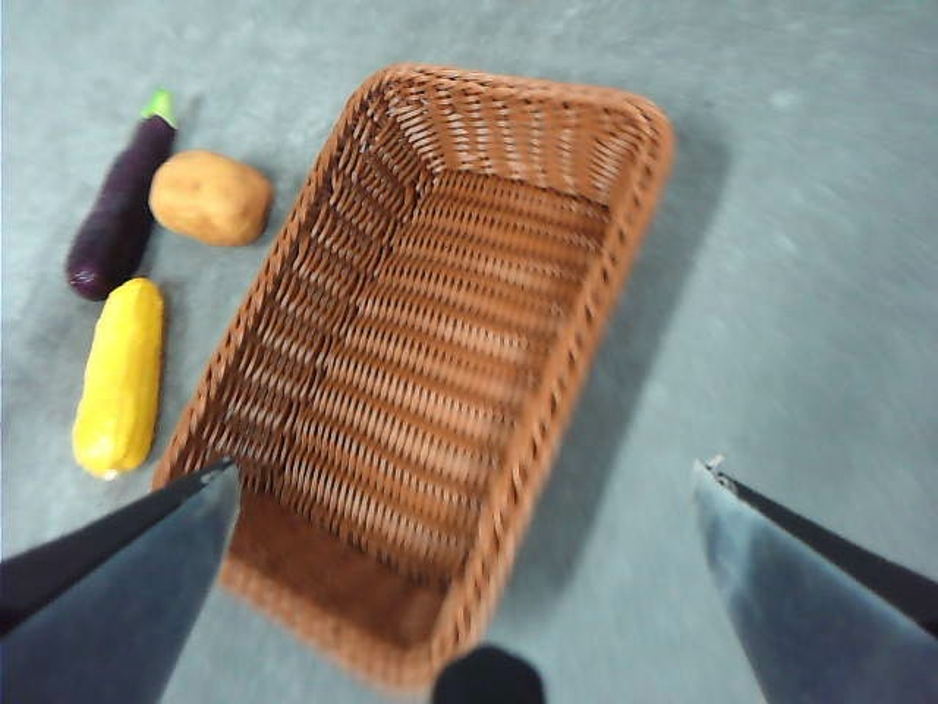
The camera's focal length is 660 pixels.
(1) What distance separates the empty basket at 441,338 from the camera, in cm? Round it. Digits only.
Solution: 37
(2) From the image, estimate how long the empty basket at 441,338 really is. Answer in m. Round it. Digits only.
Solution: 0.29
